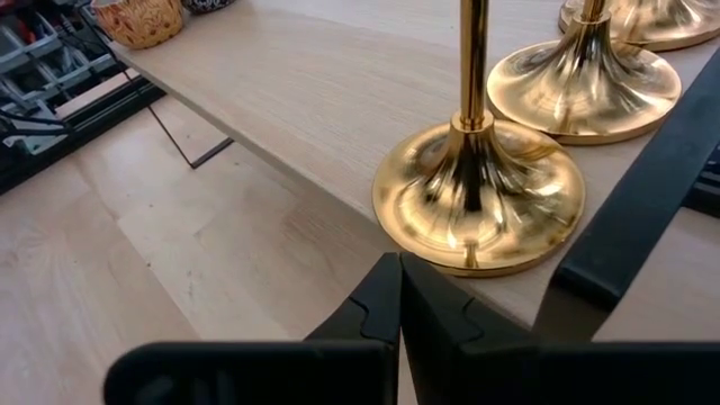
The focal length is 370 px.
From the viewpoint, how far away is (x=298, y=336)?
0.26m

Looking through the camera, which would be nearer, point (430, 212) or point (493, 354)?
point (493, 354)

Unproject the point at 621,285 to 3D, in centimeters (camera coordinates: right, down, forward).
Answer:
(4.6, 1.4, 6.4)

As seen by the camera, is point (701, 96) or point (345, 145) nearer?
point (701, 96)

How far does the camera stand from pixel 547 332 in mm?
83

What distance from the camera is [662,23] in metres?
0.15

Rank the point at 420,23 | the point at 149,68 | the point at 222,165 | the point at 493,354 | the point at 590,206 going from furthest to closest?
the point at 222,165 > the point at 149,68 > the point at 420,23 > the point at 590,206 > the point at 493,354

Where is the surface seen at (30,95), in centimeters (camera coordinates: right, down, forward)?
(-151.1, -50.3, 164.7)

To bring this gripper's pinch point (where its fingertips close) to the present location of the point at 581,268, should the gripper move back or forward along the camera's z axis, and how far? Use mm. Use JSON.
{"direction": "back", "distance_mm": 42}

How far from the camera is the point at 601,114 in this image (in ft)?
0.41

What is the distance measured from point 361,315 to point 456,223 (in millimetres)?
54

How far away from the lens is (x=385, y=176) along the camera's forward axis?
0.441 ft

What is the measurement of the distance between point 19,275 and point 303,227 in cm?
30.3

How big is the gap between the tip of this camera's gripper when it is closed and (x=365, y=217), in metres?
0.03

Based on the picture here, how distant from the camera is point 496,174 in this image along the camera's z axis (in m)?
0.11

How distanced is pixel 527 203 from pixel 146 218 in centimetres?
39.2

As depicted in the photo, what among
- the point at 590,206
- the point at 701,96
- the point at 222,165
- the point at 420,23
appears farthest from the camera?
the point at 222,165

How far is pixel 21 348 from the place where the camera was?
12.06 inches

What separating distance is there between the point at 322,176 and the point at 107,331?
0.27 metres

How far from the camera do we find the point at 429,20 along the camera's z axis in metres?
0.22

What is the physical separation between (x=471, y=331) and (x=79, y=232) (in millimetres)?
466

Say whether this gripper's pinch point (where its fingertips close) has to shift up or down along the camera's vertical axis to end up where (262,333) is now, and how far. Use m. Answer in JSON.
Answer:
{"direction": "down", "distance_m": 0.077}

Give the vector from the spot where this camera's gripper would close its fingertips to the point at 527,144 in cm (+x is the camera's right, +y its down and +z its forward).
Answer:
(4.5, -3.9, 1.3)

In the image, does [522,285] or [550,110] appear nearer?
[522,285]

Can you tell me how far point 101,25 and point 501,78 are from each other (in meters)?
0.30

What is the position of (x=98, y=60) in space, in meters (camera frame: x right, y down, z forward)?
(-1.298, -0.715, 1.775)

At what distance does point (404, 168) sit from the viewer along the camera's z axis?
13.2 cm
